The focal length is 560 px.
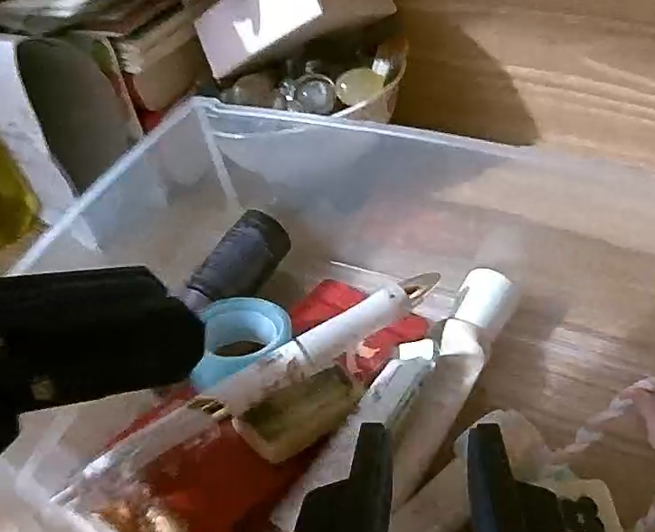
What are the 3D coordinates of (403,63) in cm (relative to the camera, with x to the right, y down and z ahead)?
(3.4, -9.7, 25.5)

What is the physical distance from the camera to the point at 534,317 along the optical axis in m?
0.202

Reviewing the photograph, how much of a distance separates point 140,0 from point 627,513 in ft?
0.955

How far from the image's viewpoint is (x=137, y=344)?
109 millimetres

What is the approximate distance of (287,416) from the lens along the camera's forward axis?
168mm

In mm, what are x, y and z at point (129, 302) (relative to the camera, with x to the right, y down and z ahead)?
(-42, 7, 112)

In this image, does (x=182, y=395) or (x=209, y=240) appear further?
(x=209, y=240)

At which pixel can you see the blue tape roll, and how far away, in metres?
(244, 338), 0.199 metres

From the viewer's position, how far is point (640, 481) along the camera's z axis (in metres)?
0.150

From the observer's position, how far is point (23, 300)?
10.2 cm

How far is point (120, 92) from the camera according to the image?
0.267 m

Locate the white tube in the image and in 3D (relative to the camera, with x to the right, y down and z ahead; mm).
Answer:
[452,357], at (40, 30, 177)

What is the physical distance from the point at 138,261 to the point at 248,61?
10.7 centimetres

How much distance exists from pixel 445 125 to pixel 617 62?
0.349 feet

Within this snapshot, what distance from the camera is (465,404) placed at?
185 mm

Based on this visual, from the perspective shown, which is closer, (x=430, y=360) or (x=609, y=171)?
(x=609, y=171)

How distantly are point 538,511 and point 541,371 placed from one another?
113 mm

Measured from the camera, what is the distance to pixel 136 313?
0.359ft

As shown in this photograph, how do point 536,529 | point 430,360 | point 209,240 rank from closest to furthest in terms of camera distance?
point 536,529, point 430,360, point 209,240

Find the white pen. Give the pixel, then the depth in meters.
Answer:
(335, 338), 0.177 meters
